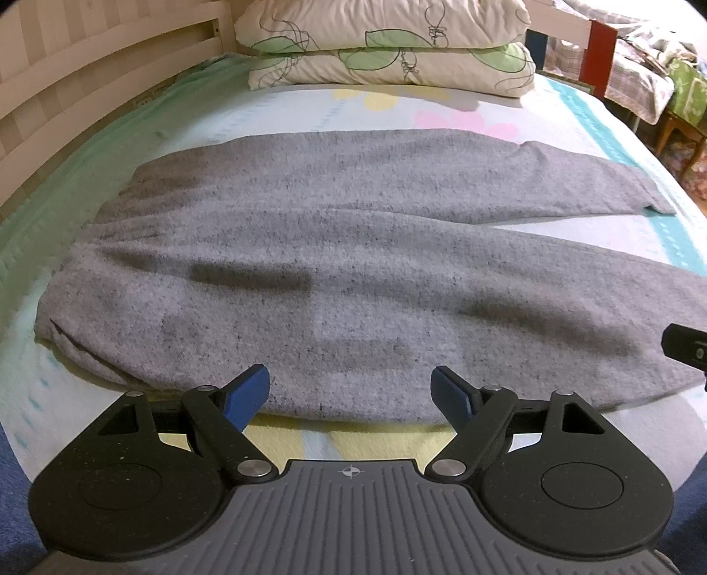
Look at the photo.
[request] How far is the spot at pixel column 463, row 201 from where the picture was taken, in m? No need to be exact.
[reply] about 0.31 meters
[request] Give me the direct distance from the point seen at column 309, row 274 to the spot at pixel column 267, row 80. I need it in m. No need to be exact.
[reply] about 0.57 meters
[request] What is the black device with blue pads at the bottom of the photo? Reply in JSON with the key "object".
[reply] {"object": "gripper"}
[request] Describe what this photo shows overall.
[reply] A large piece of grey fabric, possibly a garment, lies folded over on a bed with a pale patterned sheet. Behind it is a stack of cream bedding with a green leaf print, and a pale wooden rail runs along the left side. A black gripper with two blue-padded fingers reaches in from the bottom.
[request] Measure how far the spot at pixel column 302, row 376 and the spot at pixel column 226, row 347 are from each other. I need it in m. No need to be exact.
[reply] about 0.06 meters
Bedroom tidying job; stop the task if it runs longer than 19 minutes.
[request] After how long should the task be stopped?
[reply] It should be stopped if it runs longer than 19 minutes.
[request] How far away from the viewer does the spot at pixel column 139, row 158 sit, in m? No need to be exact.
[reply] about 0.41 meters
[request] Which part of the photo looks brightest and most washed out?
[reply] The top right corner looks the brightest and most washed out.
